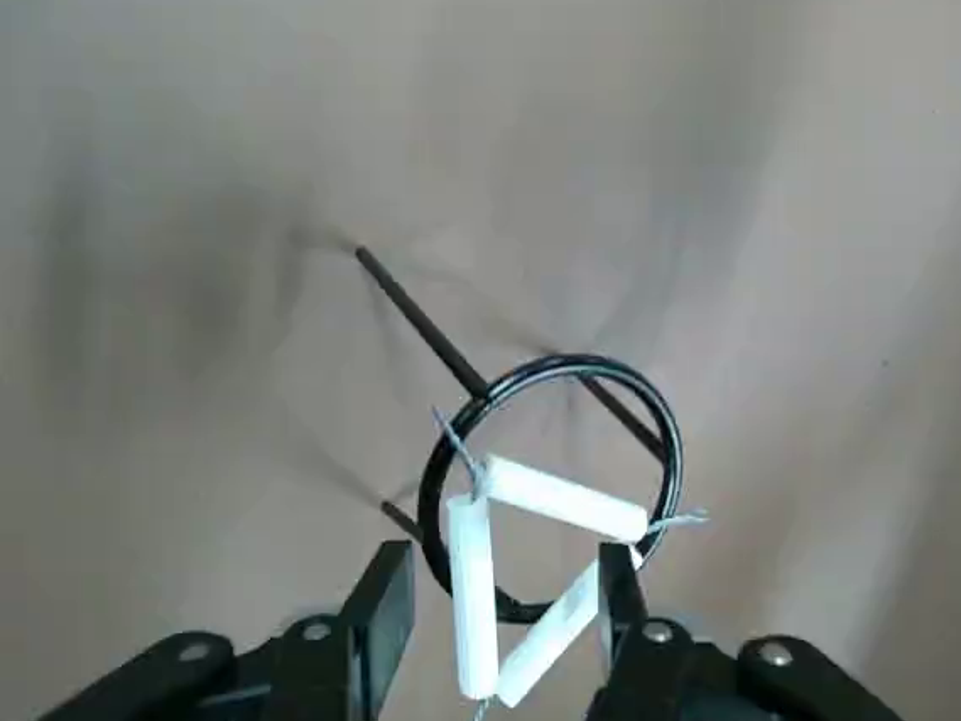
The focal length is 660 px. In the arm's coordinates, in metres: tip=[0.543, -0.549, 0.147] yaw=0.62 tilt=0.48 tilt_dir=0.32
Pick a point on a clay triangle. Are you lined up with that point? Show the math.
Clay triangle: pixel (566, 495)
Going straight down, the gripper lands at: (497, 563)
Gap right in the image ~ 0.020 m
Gap up in the image ~ 0.013 m
Image right, in the arm's axes = (cos(yaw), sin(yaw)) = (cos(0.62), sin(0.62)) = (0.814, 0.581)
Image up, in the arm's axes = (-sin(yaw), cos(yaw)) = (-0.581, 0.814)
Move = gap right * image right + gap up * image up = 0.020 * (0.814, 0.581) + 0.013 * (-0.581, 0.814) = (0.009, 0.022) m
Target = tip + move = (0.543, -0.549) + (0.009, 0.022) = (0.552, -0.527) m
Distance to move = sqrt(0.009**2 + 0.022**2) = 0.024 m
Lined up (within 0.02 m)? 0.024 >= 0.02, so no
